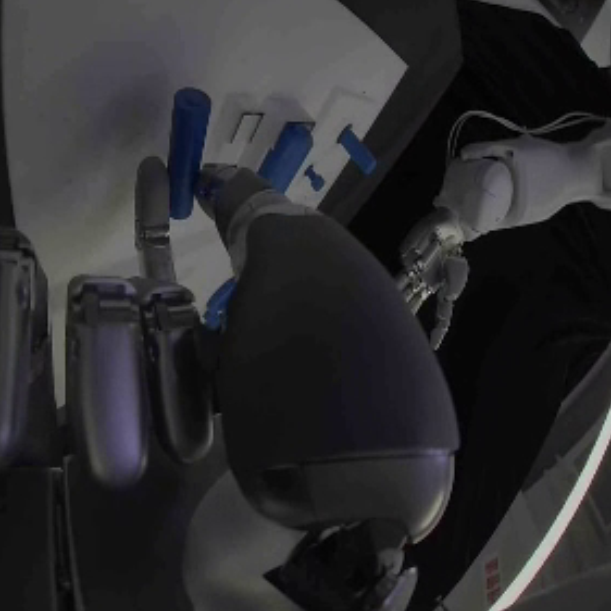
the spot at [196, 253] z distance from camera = 9.3 inches
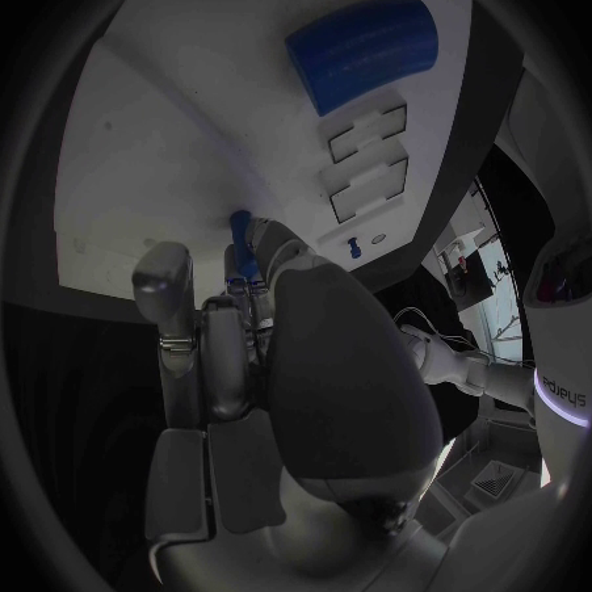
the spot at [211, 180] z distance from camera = 3.4 inches
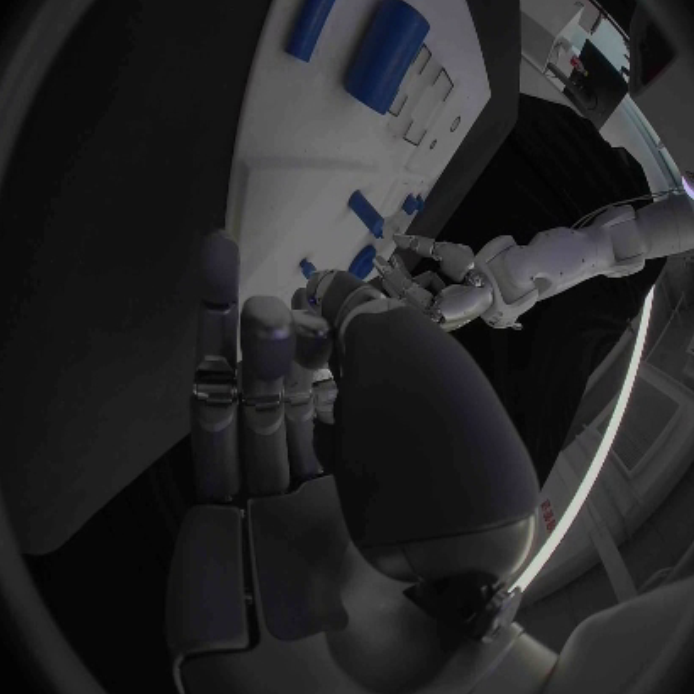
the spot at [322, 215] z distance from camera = 7.3 inches
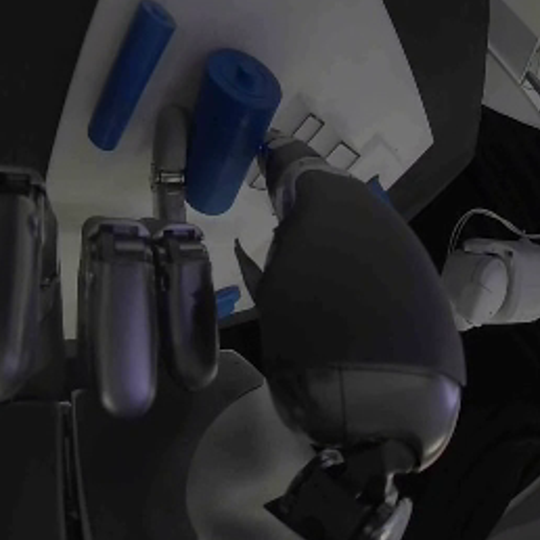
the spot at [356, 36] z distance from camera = 5.2 inches
